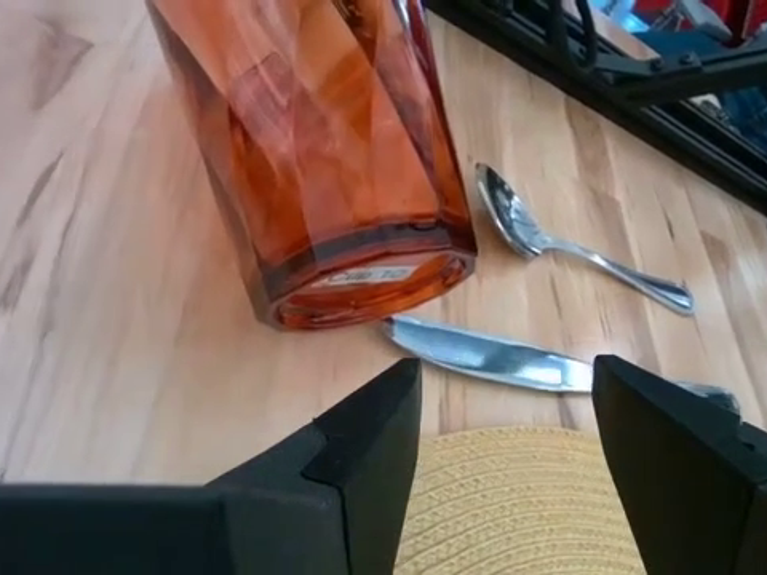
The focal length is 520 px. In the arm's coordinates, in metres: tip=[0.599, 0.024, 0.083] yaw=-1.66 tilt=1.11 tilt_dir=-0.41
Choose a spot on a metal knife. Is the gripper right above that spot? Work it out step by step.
Metal knife: at (499, 360)
Going straight down, the gripper lands at: (368, 479)
Gap right in the image: about 0.048 m
Gap up in the image: about 0.056 m
Image right, in the arm's axes = (cos(yaw), sin(yaw)) = (cos(-1.66), sin(-1.66)) = (-0.089, -0.996)
Image up, in the arm's axes = (-sin(yaw), cos(yaw)) = (0.996, -0.089)
Move = gap right * image right + gap up * image up = 0.048 * (-0.089, -0.996) + 0.056 * (0.996, -0.089) = (0.052, -0.053) m
Goal = tip + move = (0.599, 0.024) + (0.052, -0.053) = (0.651, -0.029) m
Distance to move = sqrt(0.052^2 + (-0.053)^2) = 0.074 m
Lined up (within 0.02 m)? 0.074 >= 0.02, so no
